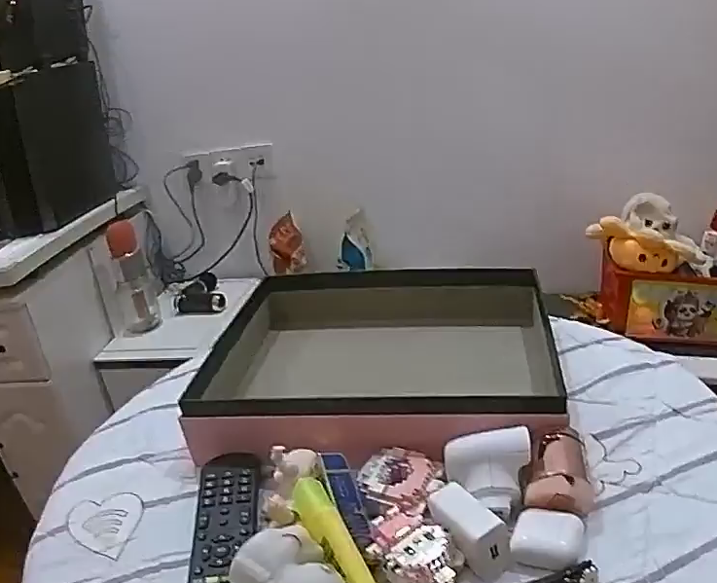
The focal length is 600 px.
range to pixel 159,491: 16.5 inches.
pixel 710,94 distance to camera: 45.7 inches.
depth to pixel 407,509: 14.3 inches.
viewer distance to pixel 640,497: 14.0 inches.
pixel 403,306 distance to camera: 24.5 inches.
